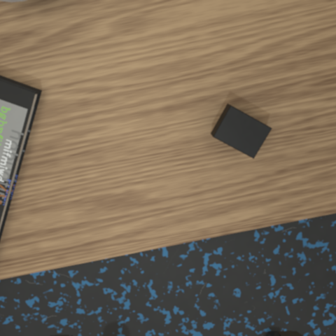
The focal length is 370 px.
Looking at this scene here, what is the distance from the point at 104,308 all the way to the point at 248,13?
246mm

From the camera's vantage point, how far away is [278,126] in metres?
0.264

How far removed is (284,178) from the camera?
274mm

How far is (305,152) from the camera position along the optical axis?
0.269 metres

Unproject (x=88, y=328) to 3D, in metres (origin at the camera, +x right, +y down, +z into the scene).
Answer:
(-0.065, 0.130, 0.307)

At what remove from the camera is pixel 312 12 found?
0.244 metres

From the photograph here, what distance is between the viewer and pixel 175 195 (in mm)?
277

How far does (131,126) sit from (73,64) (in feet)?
0.183

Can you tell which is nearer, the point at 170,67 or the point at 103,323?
the point at 170,67

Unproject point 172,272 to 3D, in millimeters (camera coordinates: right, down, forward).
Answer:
(4, 82, 295)

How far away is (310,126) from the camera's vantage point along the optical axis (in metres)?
0.264

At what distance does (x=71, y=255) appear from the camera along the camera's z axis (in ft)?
0.949

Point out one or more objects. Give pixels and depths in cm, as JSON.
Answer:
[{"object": "block", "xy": [240, 131], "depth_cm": 25.0}]

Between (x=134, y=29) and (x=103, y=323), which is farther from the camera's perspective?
(x=103, y=323)

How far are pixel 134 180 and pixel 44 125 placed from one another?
0.074 metres

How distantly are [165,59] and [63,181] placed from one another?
0.370 feet

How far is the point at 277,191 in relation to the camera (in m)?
0.277
